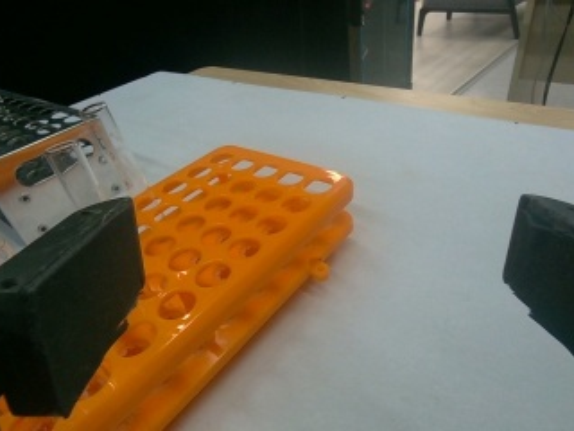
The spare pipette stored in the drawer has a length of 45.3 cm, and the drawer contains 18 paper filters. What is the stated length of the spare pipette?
45.3 cm
Estimate, in the real 3D scene, the distance from point <458, 349> to the orange rack at pixel <221, 243>.
Just about 13.7 centimeters.
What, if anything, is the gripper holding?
The gripper is not holding anything.
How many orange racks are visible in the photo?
One orange rack
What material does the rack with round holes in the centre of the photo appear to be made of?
It appears to be made of glossy plastic.
